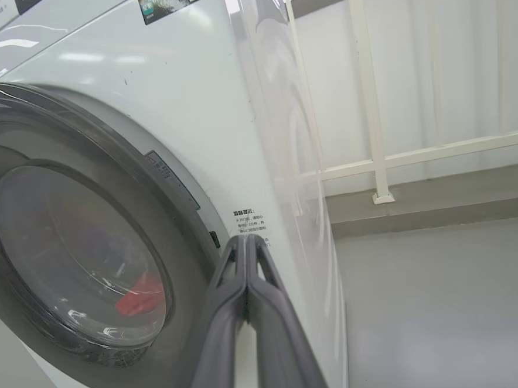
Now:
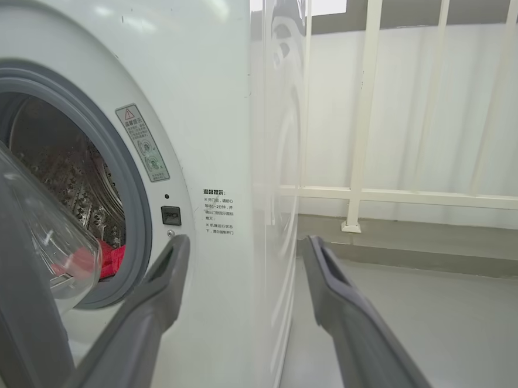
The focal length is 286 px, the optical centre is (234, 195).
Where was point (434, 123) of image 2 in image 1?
[444, 72]
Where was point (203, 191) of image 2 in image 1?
[233, 213]
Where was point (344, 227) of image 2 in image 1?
[376, 200]
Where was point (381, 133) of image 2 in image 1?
[392, 97]
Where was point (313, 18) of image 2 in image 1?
[292, 2]
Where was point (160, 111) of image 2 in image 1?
[177, 152]
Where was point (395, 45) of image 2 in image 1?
[383, 5]
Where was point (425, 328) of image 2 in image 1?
[486, 283]
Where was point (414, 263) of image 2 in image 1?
[459, 218]
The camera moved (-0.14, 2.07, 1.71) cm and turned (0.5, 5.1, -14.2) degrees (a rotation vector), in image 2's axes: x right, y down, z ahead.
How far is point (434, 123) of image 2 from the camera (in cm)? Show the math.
Same point in image 1: (444, 72)
Lens distortion: too large to triangulate
Estimated depth ~ 94.6 cm
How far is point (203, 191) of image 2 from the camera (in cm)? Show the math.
Same point in image 1: (233, 213)
Lens distortion: small
With the camera's turn undone = (233, 213) rotated by (-0.5, -5.1, 14.2) degrees = (203, 212)
Shift in y = 212 - 191 = 21 px
Pixels from centre = 212 - 195 = 17 px
Depth = (focal length * move down - pixels from centre * move ahead) / shift = (286 * 2.07 - 17 * 1.71) / 21 = (592.02 - 29.07) / 21 = 562.95 / 21 = 26.8 cm
